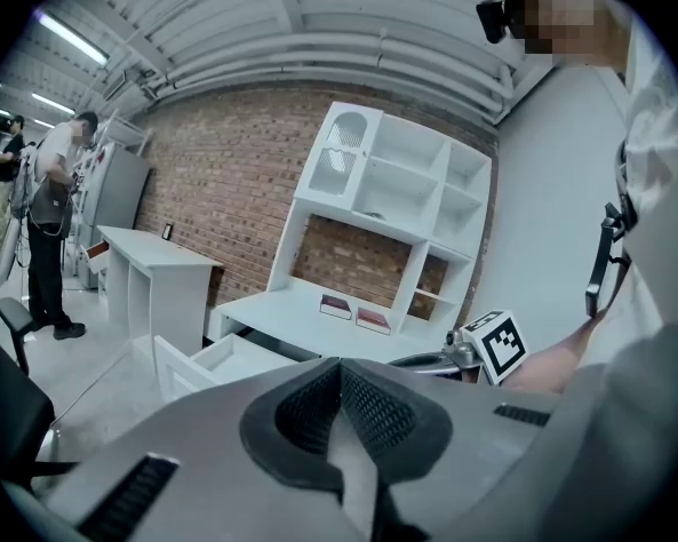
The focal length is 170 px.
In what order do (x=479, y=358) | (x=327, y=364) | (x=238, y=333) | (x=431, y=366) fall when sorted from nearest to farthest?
1. (x=327, y=364)
2. (x=479, y=358)
3. (x=431, y=366)
4. (x=238, y=333)

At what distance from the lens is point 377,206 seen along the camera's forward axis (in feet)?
3.466

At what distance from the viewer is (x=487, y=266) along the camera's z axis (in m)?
1.076

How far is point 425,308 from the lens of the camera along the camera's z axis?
109.1 centimetres

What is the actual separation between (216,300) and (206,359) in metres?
0.991

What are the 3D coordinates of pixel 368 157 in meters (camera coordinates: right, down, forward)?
(0.155, -0.599, 0.812)

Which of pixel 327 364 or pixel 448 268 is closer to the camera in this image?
pixel 327 364

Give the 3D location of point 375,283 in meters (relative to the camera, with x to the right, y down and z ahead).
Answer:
(0.246, 0.081, 1.146)

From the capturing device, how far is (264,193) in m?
1.184

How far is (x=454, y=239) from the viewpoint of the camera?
3.374 ft

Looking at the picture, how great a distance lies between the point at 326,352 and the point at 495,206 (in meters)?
1.671

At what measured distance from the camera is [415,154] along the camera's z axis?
102.9cm

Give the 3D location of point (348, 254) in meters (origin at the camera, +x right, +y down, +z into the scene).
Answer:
(0.061, -0.111, 1.151)

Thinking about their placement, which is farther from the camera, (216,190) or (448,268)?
(216,190)

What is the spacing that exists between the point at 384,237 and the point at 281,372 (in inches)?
44.55

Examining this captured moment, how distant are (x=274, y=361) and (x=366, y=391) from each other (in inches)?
24.43

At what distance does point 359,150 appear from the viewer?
80.5 centimetres

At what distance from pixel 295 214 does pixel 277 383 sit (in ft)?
3.065

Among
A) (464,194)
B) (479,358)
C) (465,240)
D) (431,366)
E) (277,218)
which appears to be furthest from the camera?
(277,218)

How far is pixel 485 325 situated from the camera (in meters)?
0.173

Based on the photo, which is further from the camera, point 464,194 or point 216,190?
point 216,190

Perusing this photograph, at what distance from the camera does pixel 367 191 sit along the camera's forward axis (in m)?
1.057

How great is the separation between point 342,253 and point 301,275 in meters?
0.321
